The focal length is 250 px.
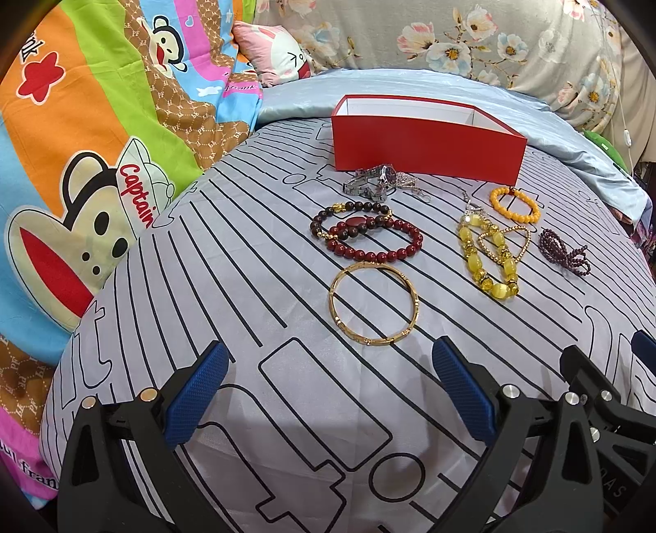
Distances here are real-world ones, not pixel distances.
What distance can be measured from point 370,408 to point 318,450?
3.3 cm

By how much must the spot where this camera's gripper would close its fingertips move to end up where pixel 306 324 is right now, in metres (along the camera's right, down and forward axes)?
(-0.012, -0.001, 0.014)

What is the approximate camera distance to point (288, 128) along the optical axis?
42.2 centimetres

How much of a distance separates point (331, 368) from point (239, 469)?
0.07m

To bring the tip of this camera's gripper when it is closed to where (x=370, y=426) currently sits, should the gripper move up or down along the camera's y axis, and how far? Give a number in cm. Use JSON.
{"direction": "down", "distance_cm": 4.1}

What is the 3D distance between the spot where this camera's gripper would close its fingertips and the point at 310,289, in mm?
39

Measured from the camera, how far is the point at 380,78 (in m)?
0.79

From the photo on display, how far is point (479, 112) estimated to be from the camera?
0.983 feet

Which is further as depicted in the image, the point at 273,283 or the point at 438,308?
the point at 273,283

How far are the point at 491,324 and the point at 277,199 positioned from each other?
0.693ft

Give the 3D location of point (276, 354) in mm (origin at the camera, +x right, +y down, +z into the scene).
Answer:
(-29, 49, 132)

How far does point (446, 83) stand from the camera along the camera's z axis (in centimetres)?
76.6

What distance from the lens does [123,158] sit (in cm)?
19.6

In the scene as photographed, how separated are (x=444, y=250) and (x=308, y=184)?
0.501ft

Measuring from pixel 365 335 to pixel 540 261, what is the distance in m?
0.17

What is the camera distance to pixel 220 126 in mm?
437

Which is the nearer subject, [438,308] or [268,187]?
[438,308]

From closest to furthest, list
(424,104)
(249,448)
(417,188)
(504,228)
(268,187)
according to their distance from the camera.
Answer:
1. (249,448)
2. (504,228)
3. (417,188)
4. (268,187)
5. (424,104)

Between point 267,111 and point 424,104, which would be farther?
point 267,111

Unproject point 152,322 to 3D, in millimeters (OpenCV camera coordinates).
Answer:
(-128, 41, 148)

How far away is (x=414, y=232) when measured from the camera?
0.612 ft

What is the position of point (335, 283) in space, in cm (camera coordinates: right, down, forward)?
(0.5, 1.2, 16.4)

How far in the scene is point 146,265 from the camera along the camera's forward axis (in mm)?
190

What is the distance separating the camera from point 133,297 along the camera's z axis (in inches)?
6.50

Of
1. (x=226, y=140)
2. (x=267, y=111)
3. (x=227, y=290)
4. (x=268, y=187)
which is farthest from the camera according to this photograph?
(x=267, y=111)

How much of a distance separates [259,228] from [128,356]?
15.2 cm

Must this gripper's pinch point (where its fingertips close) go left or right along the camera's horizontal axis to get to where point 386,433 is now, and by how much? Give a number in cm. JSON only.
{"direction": "right", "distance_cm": 2.7}
